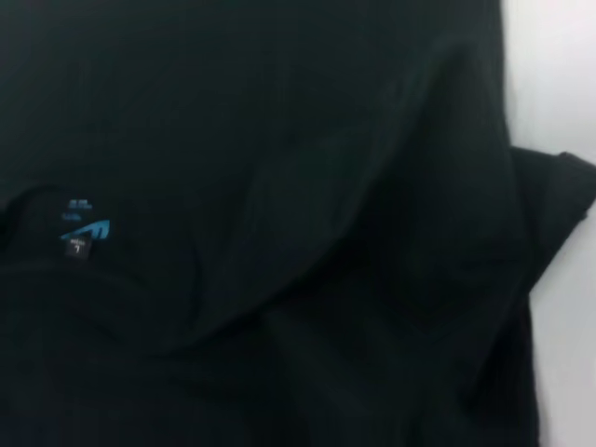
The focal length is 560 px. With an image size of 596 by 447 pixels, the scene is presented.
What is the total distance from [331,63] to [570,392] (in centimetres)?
20.8

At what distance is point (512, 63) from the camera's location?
268mm

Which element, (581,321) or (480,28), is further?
(480,28)

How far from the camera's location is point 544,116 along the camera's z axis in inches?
9.81

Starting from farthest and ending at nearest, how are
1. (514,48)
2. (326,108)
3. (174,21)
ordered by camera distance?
(174,21) → (326,108) → (514,48)

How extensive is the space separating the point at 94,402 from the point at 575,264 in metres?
0.24

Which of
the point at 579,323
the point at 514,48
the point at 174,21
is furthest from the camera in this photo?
the point at 174,21

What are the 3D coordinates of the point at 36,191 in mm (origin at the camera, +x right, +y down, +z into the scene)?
(-175, -22, 372)

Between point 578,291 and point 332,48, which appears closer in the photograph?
point 578,291

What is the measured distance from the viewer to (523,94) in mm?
259

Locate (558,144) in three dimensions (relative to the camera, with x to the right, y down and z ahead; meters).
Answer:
(0.108, -0.034, 0.242)

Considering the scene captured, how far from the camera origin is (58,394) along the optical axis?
0.996ft

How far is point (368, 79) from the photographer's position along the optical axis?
30.7 cm

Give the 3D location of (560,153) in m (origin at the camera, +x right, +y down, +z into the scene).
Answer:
(0.108, -0.030, 0.241)

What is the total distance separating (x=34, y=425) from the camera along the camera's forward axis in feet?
0.99

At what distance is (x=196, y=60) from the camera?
367mm

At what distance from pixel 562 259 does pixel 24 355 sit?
0.940 ft

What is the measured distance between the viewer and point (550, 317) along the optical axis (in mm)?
219

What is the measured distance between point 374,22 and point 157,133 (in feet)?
0.48

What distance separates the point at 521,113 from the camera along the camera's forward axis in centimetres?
25.6

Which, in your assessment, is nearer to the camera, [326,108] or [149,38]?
[326,108]
